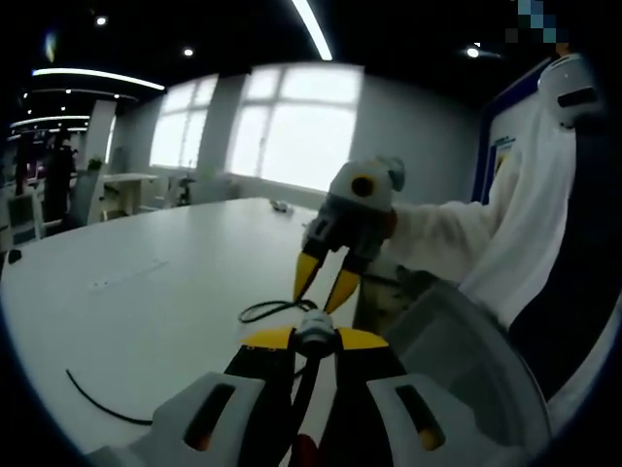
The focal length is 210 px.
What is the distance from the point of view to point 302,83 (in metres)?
2.158

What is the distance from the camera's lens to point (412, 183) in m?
2.109

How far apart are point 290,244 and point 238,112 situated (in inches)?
98.76

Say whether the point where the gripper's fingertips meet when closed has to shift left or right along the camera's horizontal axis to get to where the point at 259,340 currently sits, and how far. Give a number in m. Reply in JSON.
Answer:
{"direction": "left", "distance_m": 0.030}

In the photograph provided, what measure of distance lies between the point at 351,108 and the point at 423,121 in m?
0.879

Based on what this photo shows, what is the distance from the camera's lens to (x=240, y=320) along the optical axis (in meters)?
0.399

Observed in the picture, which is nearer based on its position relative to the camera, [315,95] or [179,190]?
[315,95]

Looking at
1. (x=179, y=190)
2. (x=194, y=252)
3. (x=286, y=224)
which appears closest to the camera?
(x=194, y=252)

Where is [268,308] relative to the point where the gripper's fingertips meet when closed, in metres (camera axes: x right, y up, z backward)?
(-0.112, -0.119, -0.348)

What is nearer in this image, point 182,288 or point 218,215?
point 182,288

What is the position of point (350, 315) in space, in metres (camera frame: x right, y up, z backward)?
(0.095, -0.210, -0.499)

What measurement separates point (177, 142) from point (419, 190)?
3805mm

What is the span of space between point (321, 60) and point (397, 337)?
3.018 m

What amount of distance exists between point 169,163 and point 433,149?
409.3 centimetres

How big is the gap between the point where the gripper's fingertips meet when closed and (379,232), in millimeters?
155

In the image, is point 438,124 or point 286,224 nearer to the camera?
point 286,224

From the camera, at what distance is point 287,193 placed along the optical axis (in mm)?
2521

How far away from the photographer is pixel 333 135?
2.248 metres

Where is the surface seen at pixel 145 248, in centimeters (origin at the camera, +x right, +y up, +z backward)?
(-59.5, -4.9, -54.6)

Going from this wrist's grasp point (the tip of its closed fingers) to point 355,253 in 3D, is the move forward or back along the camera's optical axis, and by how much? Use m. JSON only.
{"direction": "forward", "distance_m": 0.101}

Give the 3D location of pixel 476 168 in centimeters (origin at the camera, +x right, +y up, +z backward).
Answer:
(186.3, 75.3, -171.8)

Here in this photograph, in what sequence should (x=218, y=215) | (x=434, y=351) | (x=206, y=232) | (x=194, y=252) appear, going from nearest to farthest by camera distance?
(x=434, y=351)
(x=194, y=252)
(x=206, y=232)
(x=218, y=215)

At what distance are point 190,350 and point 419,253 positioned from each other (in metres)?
0.435

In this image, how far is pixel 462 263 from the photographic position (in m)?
0.286

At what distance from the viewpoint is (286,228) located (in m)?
1.186

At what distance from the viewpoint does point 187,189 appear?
8.297 feet

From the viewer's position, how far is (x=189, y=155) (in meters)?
2.738
